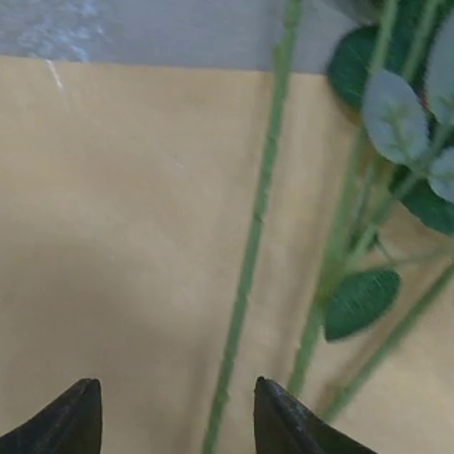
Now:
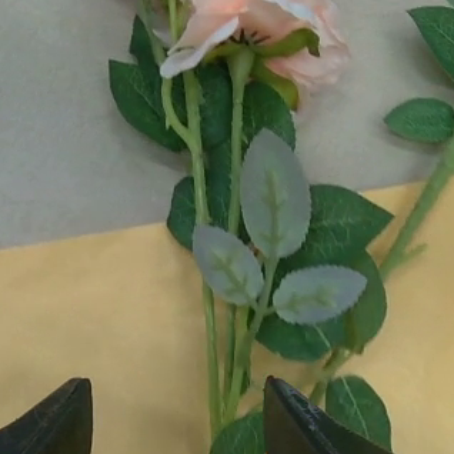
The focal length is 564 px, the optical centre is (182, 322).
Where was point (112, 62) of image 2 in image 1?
out of view
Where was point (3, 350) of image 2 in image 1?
[142, 168]
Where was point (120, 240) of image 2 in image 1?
[279, 84]
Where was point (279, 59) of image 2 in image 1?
out of view
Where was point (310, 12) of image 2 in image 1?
out of view
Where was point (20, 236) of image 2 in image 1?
[180, 58]
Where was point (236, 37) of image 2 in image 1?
out of view
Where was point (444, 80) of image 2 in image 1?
out of view
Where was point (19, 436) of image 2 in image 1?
on the gripper
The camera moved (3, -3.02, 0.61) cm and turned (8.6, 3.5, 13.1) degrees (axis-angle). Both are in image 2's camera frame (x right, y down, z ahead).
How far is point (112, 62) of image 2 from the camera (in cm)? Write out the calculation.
Same point in image 1: out of view, so can't triangulate
Estimated depth ≈ 21.1 cm
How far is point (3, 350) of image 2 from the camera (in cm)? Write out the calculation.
Same point in image 1: (142, 168)
Lens distortion: small
Without the rotation = (142, 168) rotated by (-8.6, -3.5, -13.1) degrees = (85, 271)
Parallax in x = 85 − 3 = 82 px
Pixels from centre = 85 − 182 = -97 px
Depth = (focal length × move right − pixels from centre × move ahead) / parallax = (564 × 3 − (-97) × 0.61) / 82 = (1692 − (-59.17)) / 82 = 1751.17 / 82 = 21.4 cm
